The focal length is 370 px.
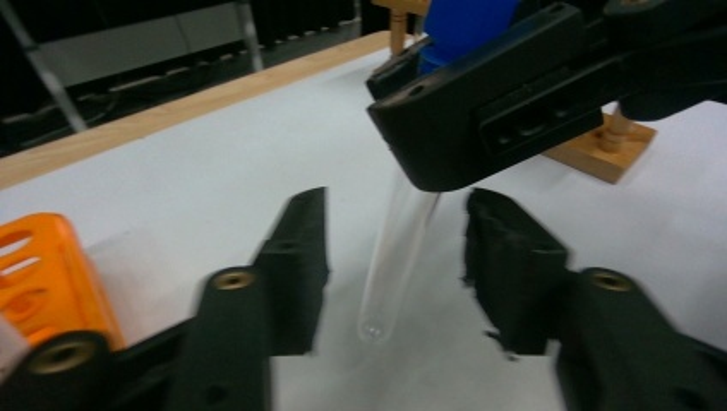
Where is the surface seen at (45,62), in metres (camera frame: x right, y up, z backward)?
(-1.068, 0.484, -1.241)

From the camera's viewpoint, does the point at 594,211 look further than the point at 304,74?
No

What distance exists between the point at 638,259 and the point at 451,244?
104 mm

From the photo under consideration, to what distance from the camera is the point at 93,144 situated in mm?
353

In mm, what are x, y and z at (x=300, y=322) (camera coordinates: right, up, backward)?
(-13, -25, -79)

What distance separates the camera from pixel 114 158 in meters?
0.298

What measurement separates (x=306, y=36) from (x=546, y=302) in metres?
2.518

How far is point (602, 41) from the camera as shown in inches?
2.45

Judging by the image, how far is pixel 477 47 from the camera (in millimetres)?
71

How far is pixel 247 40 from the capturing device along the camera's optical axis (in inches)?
63.41

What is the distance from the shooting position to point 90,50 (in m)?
1.310

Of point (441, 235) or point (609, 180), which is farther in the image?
point (609, 180)

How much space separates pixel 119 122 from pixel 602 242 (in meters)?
0.442

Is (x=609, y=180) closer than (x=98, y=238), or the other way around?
(x=98, y=238)

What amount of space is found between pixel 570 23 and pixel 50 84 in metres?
1.666

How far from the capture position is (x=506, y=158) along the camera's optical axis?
0.251 ft

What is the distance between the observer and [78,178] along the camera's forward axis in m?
0.279

